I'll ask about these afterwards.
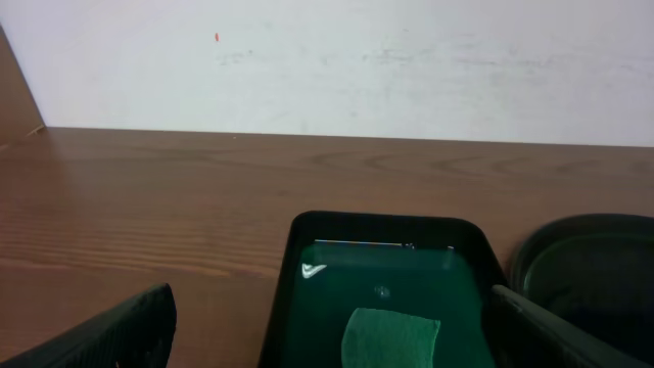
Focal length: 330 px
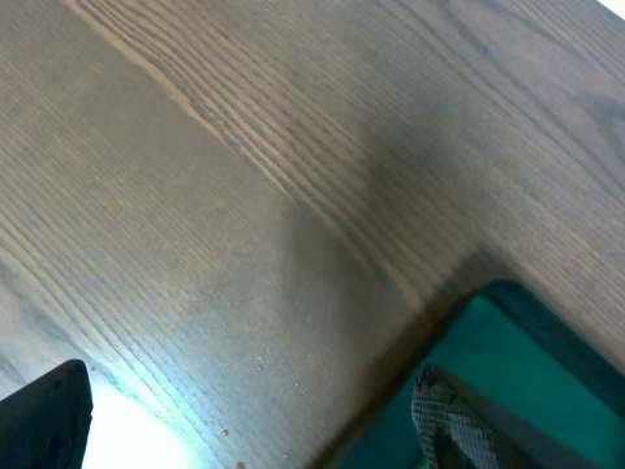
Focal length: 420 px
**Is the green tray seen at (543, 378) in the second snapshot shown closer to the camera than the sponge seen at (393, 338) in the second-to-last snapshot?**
no

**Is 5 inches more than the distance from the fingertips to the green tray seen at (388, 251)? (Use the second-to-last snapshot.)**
no

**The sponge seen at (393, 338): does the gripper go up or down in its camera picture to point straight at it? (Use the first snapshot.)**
down

